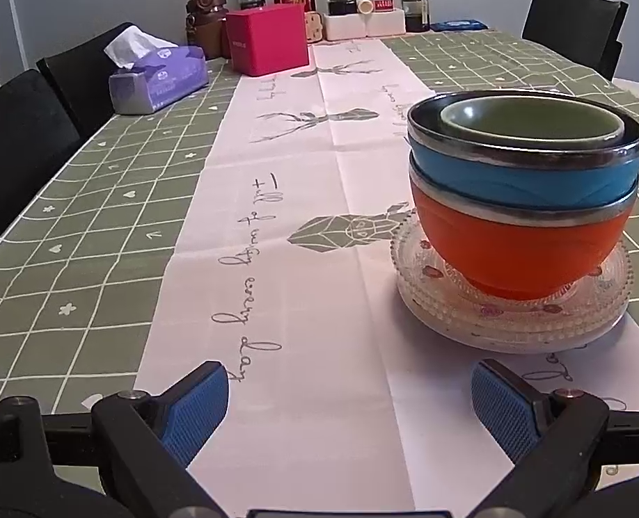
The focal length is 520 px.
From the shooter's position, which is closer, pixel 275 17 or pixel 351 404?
pixel 351 404

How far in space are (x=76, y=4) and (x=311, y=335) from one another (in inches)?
50.65

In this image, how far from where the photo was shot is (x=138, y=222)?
0.46m

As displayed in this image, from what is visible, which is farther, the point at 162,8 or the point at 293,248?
the point at 162,8

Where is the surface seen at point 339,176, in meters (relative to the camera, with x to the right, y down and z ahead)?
(0.018, -0.077, 0.486)

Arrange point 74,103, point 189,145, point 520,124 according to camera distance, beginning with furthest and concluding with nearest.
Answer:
point 74,103
point 189,145
point 520,124

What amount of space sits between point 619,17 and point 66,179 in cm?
86.8

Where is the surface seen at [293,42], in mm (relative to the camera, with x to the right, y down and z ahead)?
(-52, -400, 905)

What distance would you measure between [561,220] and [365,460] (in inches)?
5.64

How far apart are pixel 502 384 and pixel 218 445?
0.17 meters

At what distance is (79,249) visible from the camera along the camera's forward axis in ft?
1.41

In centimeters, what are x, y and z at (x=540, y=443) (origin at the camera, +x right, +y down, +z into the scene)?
(3.7, 3.2, 7.9)

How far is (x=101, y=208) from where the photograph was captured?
49.7 centimetres

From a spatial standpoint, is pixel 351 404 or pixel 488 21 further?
pixel 488 21

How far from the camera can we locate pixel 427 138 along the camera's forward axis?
0.24m

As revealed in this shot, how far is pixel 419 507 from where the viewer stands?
205mm

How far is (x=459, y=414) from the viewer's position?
242mm

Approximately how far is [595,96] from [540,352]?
0.55 metres

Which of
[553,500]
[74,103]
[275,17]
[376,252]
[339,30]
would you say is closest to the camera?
[553,500]

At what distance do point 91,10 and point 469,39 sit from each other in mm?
961

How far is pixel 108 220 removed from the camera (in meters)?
0.47

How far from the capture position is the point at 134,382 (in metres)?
0.29

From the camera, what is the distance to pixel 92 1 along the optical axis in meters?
1.16
